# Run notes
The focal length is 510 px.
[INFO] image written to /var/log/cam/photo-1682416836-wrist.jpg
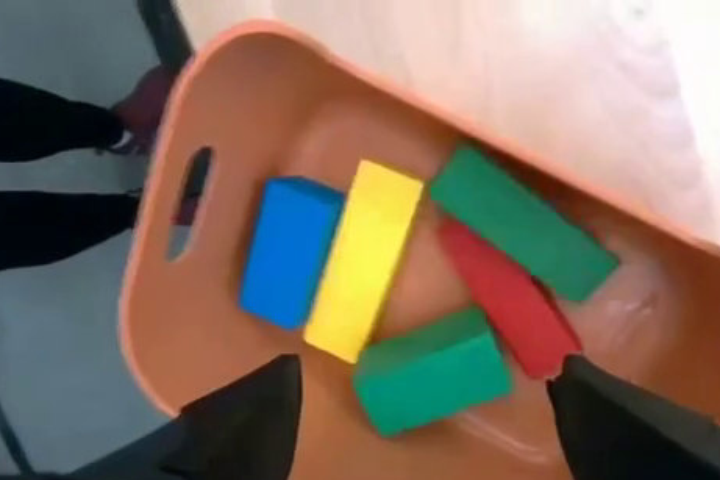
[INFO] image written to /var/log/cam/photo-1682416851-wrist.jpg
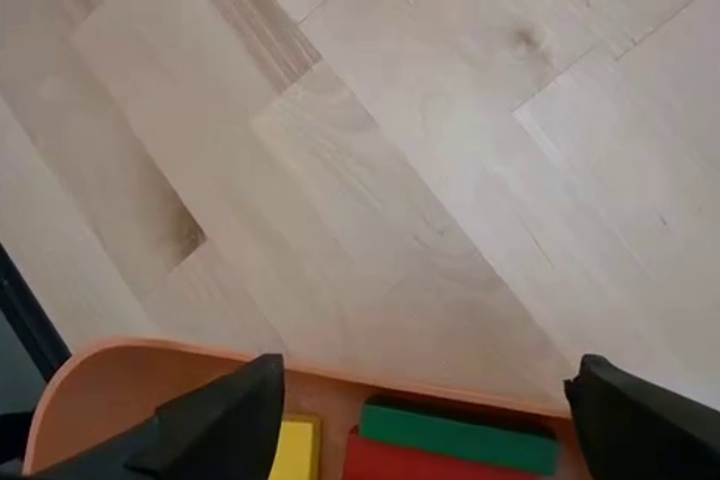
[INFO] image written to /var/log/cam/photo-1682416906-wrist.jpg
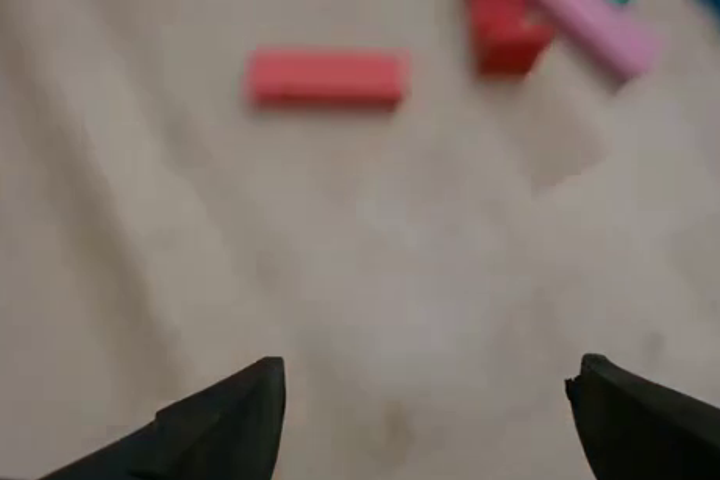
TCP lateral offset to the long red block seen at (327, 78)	39 millimeters left
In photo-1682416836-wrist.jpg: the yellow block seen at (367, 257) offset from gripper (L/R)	18 millimeters left
